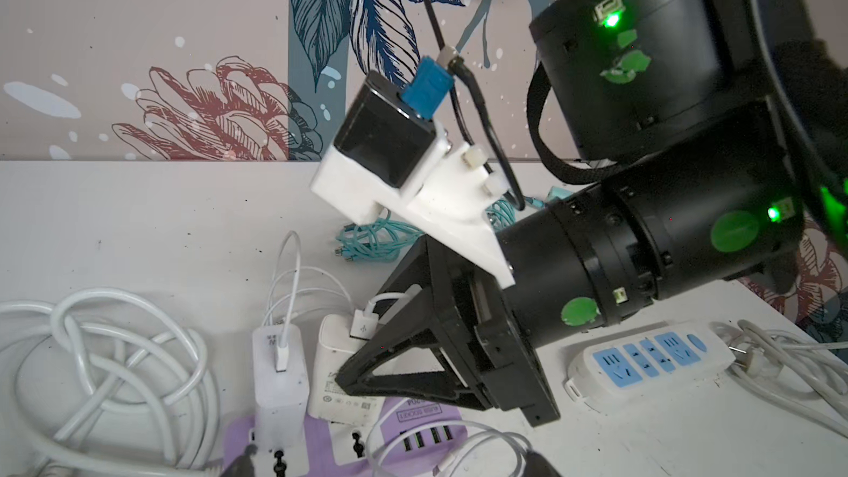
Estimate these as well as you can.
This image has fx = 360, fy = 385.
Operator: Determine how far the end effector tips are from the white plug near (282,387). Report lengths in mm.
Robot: 118 mm.
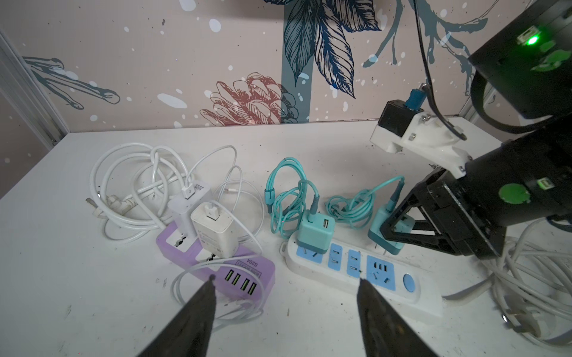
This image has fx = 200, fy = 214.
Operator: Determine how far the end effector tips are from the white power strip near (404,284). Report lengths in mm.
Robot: 222 mm.
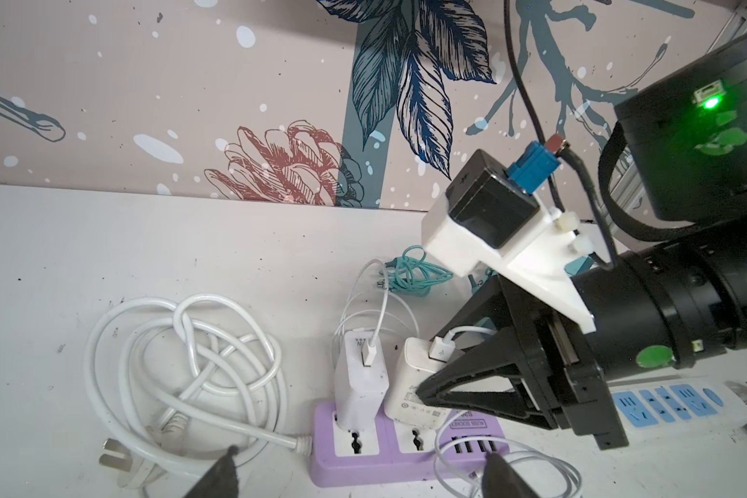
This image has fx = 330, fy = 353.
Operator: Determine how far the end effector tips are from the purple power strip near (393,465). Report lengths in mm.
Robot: 164 mm.
